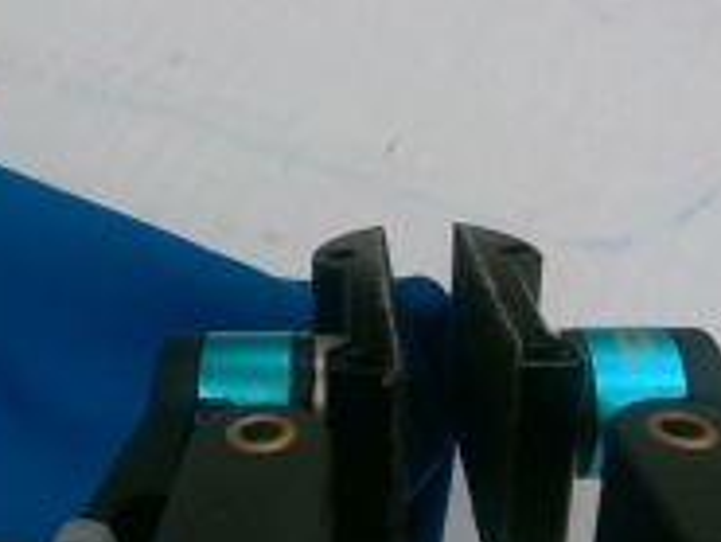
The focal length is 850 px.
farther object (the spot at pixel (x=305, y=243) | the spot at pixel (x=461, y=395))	the spot at pixel (x=305, y=243)
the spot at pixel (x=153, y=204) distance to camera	21 centimeters
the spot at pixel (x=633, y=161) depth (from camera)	20 centimeters
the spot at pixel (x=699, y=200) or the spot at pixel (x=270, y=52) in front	the spot at pixel (x=699, y=200)
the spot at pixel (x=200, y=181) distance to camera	21 centimeters
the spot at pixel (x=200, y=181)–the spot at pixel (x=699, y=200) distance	12 centimeters
